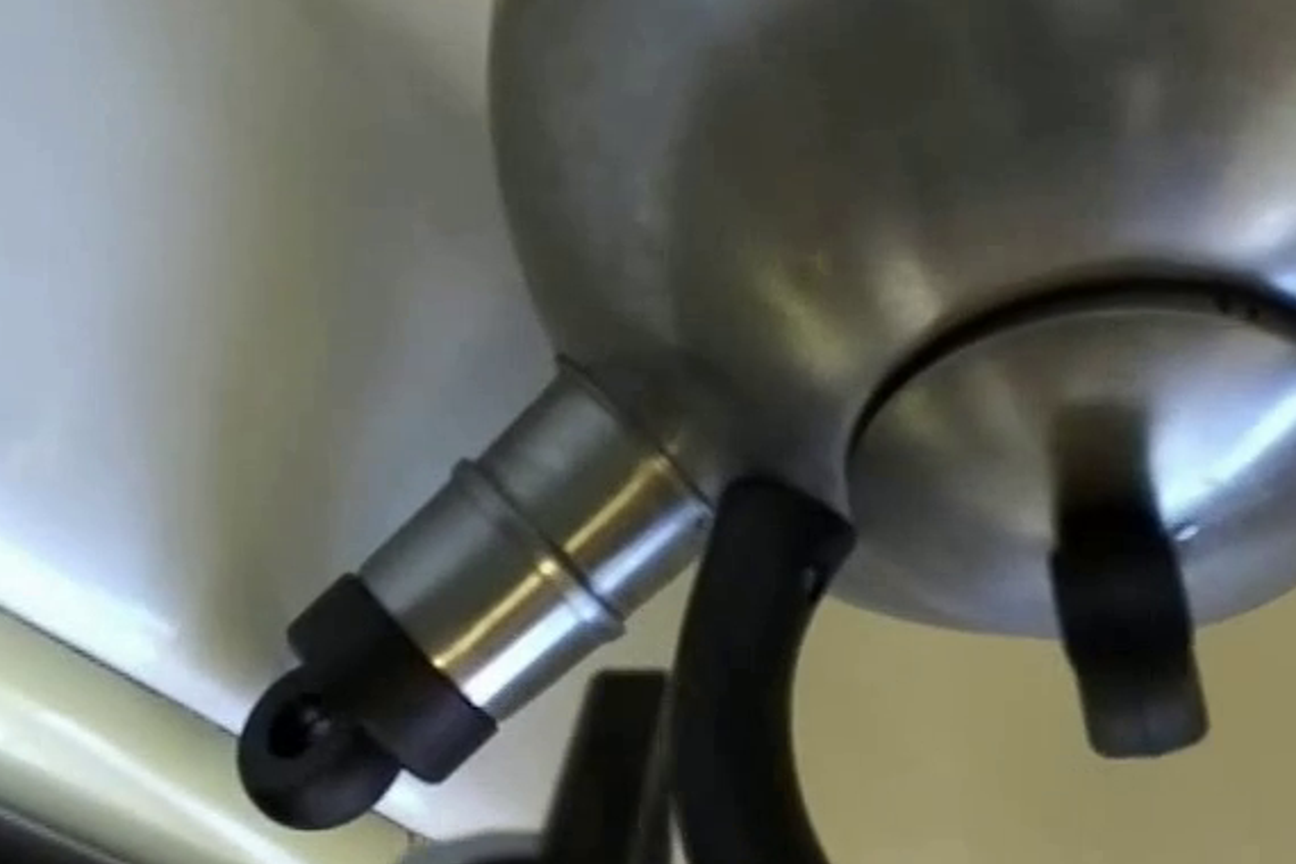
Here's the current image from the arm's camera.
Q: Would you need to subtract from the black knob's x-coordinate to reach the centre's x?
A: yes
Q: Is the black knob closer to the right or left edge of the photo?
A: right
